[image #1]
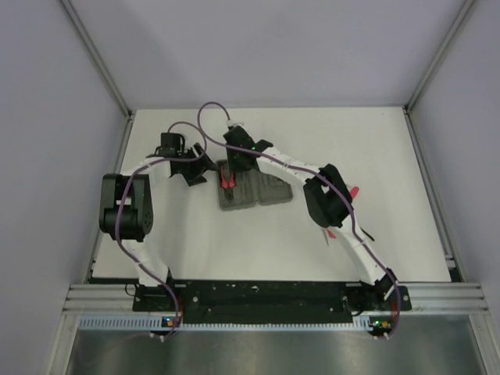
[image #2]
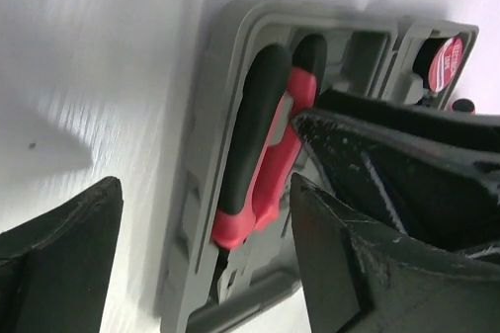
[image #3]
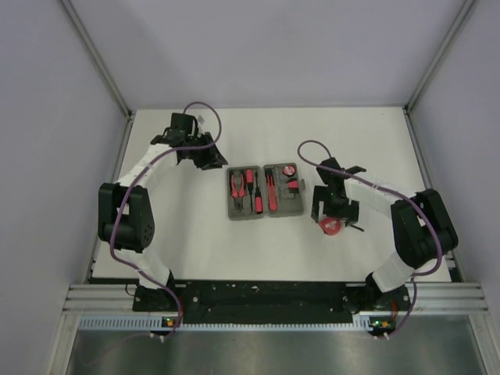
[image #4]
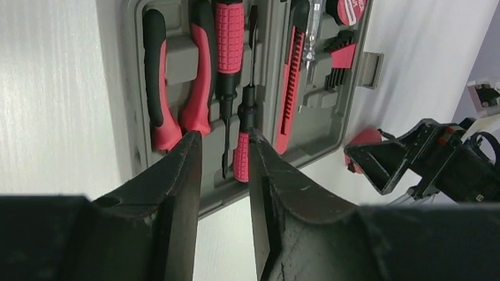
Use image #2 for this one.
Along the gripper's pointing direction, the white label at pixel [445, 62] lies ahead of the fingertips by 5.4 inches.
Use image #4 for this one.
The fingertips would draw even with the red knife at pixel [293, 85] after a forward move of 5.3 inches.
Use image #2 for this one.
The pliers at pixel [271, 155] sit 7.5 inches from the camera.
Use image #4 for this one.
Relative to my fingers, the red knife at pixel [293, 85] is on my right.
